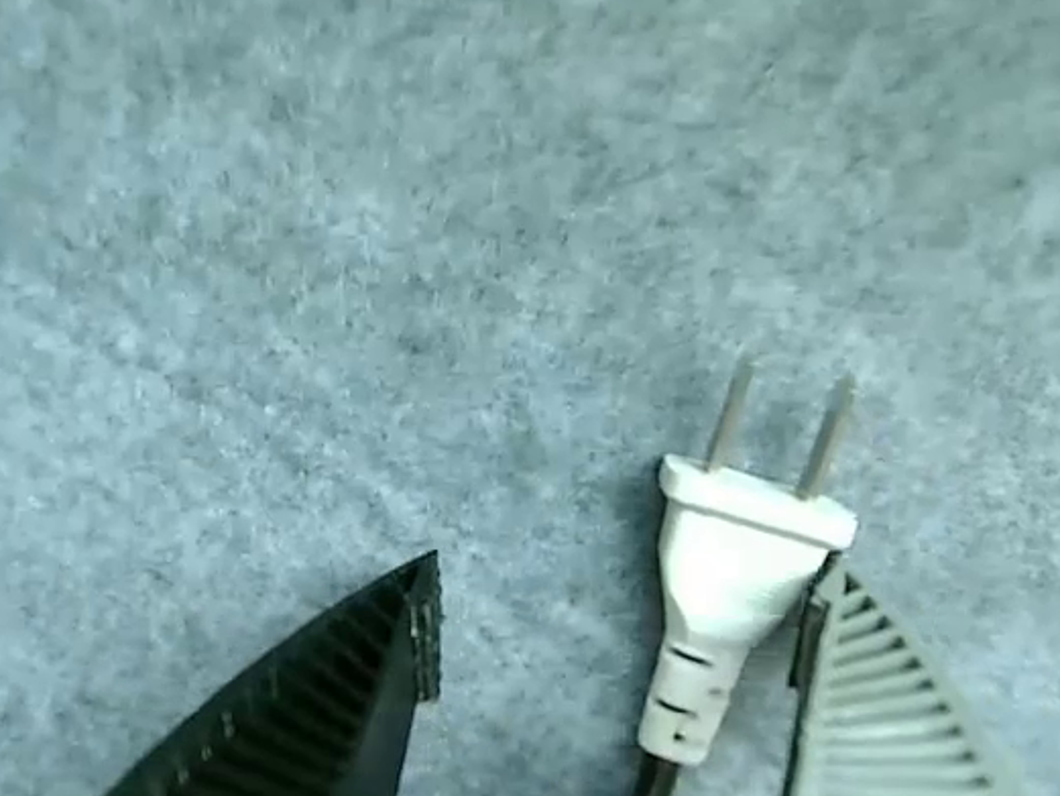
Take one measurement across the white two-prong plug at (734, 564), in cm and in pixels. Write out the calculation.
Real size: about 2.0 cm
Endpoints: (659, 558), (817, 571)
Size in the image = sqrt((817 - 659)^2 + (571 - 558)^2) = 159 px
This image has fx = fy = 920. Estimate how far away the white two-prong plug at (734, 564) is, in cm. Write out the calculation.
Depth = focal length * real size / size in the image = 920 * 2.0 / 159 = 11.6 cm
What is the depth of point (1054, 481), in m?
0.12
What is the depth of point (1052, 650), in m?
0.12
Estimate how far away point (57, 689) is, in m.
0.13
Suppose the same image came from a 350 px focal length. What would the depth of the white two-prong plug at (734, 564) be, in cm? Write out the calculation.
Depth = focal length * real size / size in the image = 350 * 2.0 / 159 = 4.4 cm
